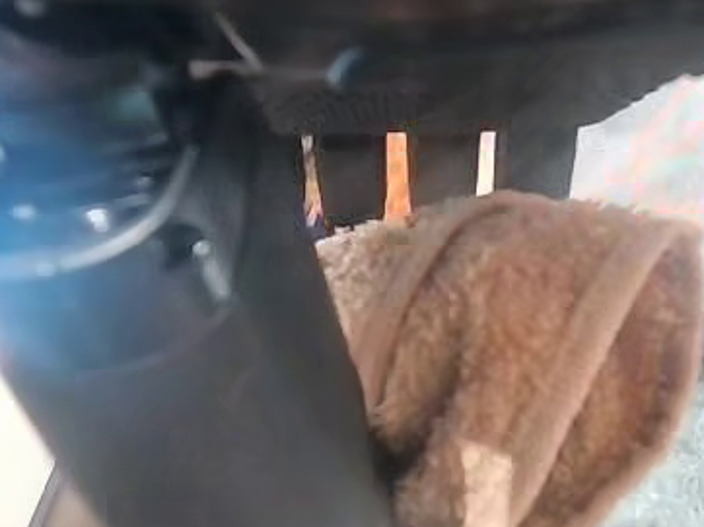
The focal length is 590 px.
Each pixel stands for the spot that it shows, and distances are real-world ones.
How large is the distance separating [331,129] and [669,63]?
0.119ft

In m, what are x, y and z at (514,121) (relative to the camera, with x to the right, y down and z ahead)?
(0.019, -0.017, 0.069)

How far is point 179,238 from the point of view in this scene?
5.4 cm

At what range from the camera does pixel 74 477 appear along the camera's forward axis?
6.6cm

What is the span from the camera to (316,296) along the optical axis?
0.070m

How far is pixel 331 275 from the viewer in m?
0.092

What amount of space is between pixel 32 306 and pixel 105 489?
0.082 ft

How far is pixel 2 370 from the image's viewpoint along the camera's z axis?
0.059 meters

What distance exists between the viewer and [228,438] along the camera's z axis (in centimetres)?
6.5

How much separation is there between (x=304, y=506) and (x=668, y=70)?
6.4cm

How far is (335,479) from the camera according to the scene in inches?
2.85

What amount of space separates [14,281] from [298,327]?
0.028 metres

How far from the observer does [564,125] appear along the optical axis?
0.070 meters

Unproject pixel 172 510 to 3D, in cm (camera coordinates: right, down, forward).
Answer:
(-2.1, 2.9, 6.8)

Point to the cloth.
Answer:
[524,391]
